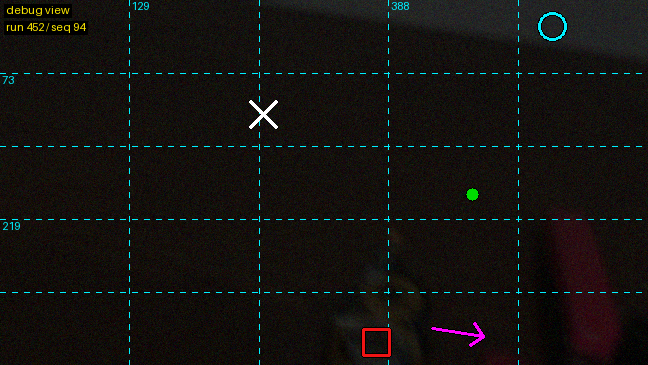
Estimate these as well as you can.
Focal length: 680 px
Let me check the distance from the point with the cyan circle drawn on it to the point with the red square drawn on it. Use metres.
About 0.407 m

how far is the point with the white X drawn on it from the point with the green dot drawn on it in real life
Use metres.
About 0.151 m

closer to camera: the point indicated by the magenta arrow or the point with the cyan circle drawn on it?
The point indicated by the magenta arrow

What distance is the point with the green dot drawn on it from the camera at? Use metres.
About 0.418 m

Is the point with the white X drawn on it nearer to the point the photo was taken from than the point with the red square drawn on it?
No

